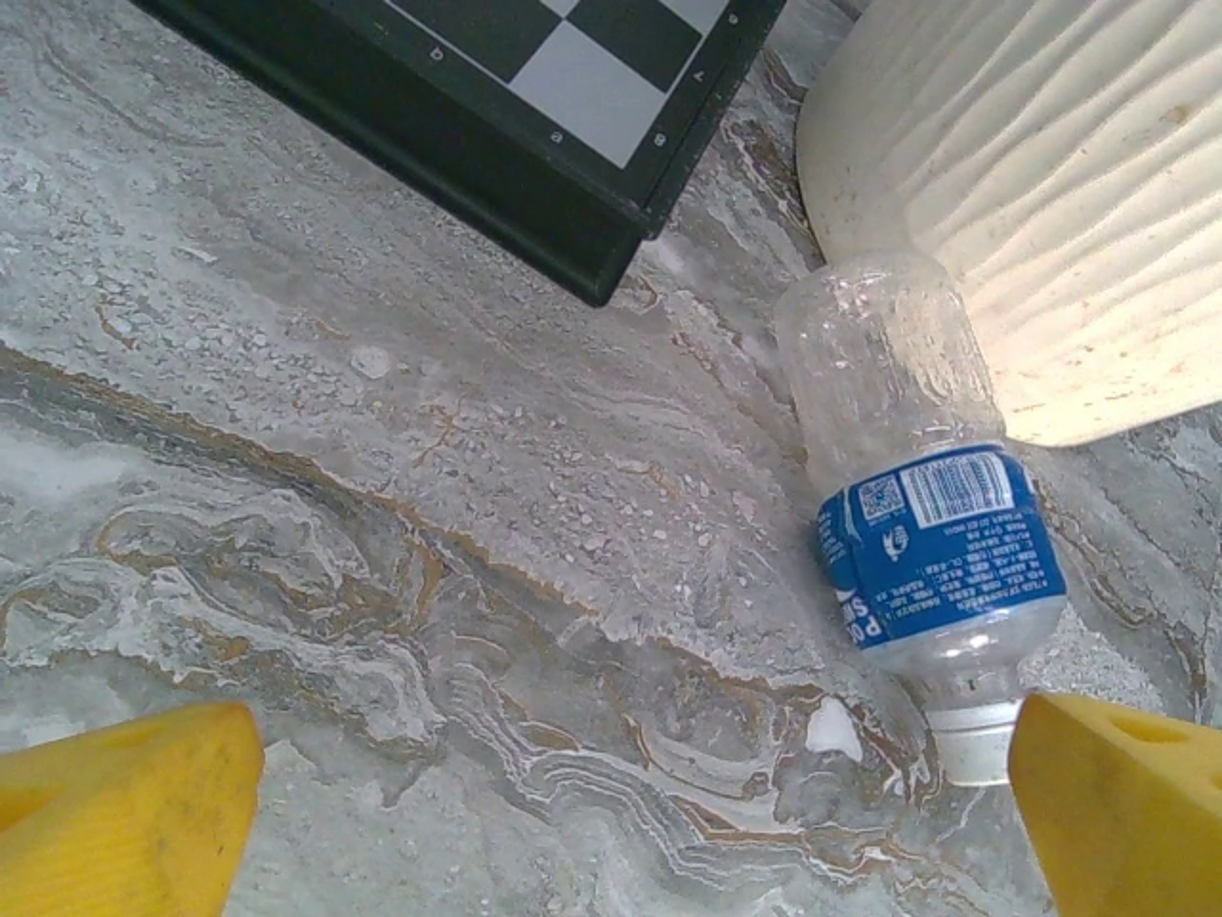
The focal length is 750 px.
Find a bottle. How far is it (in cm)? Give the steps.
Location: (930, 543)
Edge pixels: (819, 558), (1031, 485)
Apparent size = √((1031 − 819)² + (558 − 485)²) = 224 px
Physical size ≈ 6.5 cm
Distance from the camera = focal length × physical size ÷ apparent size = 750 × 6.5 ÷ 224 = 21.8 cm
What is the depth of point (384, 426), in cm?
20.8
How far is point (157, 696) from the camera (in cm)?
16.5
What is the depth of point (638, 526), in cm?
23.1
